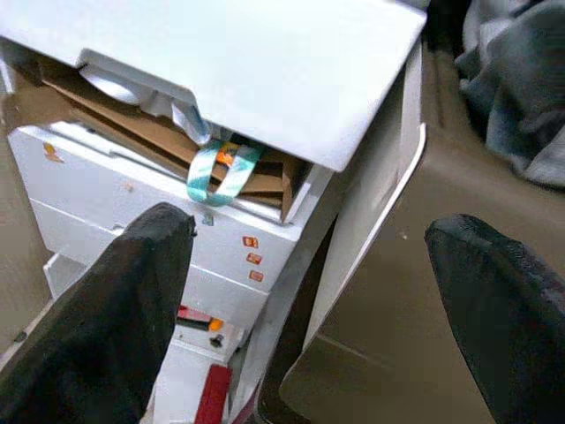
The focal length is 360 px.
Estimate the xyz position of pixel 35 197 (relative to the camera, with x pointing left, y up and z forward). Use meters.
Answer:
(0.363, 0.018, 0.520)

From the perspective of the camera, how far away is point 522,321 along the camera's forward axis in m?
0.066

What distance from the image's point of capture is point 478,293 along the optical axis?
0.261 feet

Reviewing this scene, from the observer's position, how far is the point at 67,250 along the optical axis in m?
0.619

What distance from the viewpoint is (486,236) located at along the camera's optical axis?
7.8 centimetres

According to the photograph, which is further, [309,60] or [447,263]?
[309,60]

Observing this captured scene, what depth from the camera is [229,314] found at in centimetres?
68.3

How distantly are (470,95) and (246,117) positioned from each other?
0.599 feet

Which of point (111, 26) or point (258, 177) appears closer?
point (111, 26)

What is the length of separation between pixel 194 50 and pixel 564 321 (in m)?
0.300

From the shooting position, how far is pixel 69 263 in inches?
27.82

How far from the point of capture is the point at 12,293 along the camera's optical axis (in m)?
0.672

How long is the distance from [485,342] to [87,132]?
1.548ft

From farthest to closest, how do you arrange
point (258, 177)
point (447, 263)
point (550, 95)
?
point (258, 177) → point (550, 95) → point (447, 263)

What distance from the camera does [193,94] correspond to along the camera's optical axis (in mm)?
321

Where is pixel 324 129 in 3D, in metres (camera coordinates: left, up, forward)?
(-0.037, 0.072, 0.318)

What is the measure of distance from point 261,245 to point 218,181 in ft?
0.368
